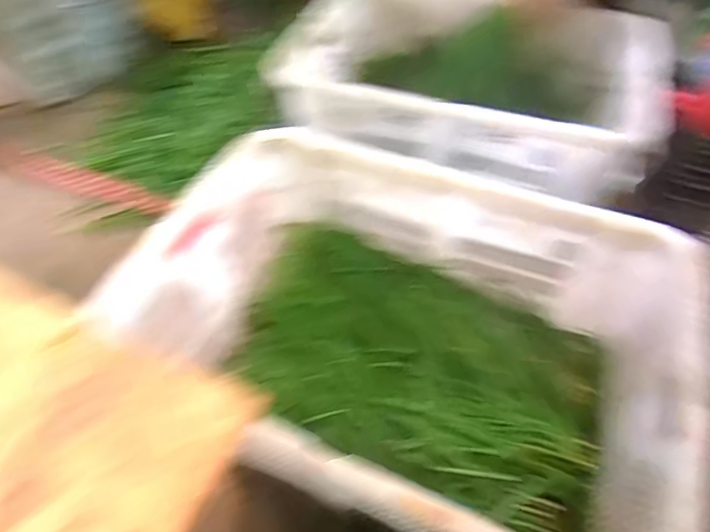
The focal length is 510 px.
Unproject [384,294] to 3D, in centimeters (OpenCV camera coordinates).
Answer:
(4.9, 4.8, 84.6)

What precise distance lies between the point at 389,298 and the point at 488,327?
164 millimetres

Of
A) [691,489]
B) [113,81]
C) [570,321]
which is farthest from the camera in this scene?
[113,81]

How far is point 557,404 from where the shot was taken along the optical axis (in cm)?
71.1

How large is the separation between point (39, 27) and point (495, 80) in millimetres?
1205

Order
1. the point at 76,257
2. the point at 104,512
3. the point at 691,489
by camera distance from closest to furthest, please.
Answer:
the point at 104,512 < the point at 691,489 < the point at 76,257

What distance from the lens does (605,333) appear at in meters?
0.784

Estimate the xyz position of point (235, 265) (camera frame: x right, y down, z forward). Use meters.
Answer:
(-0.205, -0.001, 0.875)

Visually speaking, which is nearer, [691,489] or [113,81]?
[691,489]

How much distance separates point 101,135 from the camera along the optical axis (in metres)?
1.380

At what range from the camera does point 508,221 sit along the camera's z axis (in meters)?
0.785

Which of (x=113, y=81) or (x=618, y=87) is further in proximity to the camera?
(x=113, y=81)

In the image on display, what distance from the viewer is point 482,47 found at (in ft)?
3.578

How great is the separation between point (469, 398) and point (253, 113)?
990 millimetres

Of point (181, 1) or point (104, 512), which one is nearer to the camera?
point (104, 512)

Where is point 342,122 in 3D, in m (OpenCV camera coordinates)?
(-0.026, -0.293, 1.042)

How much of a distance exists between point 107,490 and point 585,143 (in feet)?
2.572

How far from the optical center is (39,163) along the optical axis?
1.301 meters

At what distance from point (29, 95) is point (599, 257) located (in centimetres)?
157.6

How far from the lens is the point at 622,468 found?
1.987 feet

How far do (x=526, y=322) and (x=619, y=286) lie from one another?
0.596 ft

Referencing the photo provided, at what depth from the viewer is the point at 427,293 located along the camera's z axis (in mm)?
849

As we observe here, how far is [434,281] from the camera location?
86.3cm
